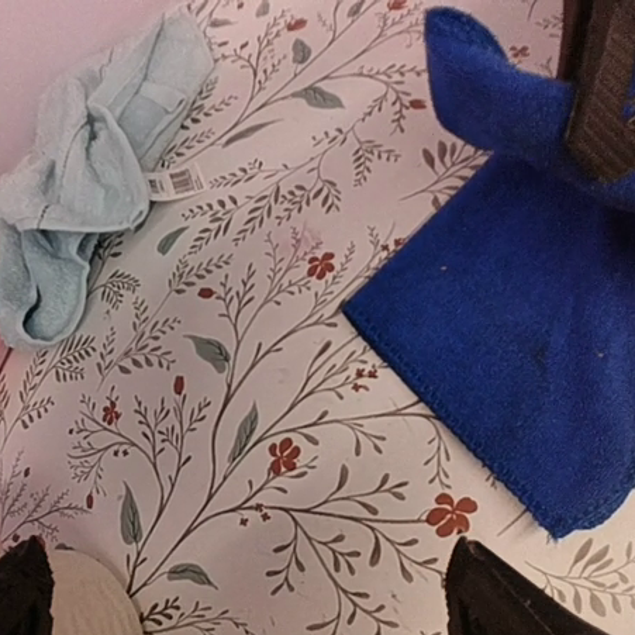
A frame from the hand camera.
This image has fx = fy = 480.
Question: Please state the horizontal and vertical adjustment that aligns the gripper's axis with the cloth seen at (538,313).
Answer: 4.5 inches to the right and 0.8 inches up in the gripper frame.

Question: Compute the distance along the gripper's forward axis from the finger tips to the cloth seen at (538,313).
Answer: 3.7 inches forward.

